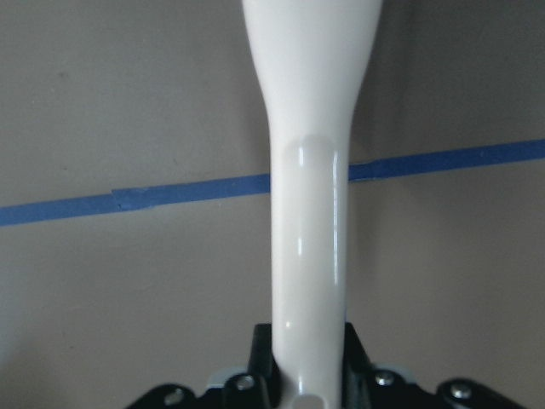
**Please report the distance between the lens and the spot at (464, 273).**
8.4 inches

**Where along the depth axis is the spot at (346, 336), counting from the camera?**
5.6 inches

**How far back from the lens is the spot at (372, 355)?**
9.4 inches

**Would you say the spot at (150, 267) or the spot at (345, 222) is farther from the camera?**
The spot at (150, 267)

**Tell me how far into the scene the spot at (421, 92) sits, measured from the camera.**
6.6 inches

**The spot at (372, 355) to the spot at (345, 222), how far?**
5.7 inches

